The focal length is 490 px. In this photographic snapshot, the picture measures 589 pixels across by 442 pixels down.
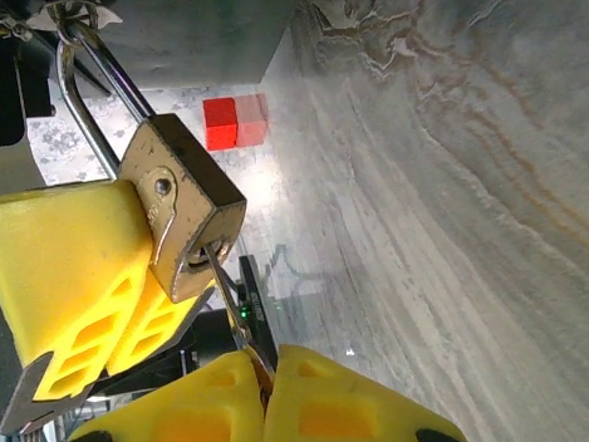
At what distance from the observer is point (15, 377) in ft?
0.329

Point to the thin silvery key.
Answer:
(240,327)

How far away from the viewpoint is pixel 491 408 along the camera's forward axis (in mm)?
95

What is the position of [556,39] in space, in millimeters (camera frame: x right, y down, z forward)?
(34, -23, 64)

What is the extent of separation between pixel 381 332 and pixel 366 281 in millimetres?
16

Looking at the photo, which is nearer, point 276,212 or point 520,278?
point 520,278

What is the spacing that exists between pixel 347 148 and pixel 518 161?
0.081 m

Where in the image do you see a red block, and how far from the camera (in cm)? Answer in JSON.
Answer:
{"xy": [220, 124], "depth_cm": 45.1}

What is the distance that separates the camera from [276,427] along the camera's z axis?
66 millimetres

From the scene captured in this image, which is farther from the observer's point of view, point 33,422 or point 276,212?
point 276,212

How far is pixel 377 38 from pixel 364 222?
54 mm

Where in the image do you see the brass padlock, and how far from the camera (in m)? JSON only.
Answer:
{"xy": [183, 209], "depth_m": 0.091}

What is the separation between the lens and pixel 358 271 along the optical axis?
0.531 feet

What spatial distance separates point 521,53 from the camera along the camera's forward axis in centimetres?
7.1

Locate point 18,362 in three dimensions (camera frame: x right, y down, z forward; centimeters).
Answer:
(-5.7, 2.9, 9.8)

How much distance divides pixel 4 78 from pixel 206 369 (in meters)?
0.132

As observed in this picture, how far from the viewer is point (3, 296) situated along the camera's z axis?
0.315 feet

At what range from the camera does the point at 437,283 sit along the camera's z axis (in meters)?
0.109

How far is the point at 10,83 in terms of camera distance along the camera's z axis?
6.18 inches

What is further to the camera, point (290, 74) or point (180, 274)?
point (290, 74)
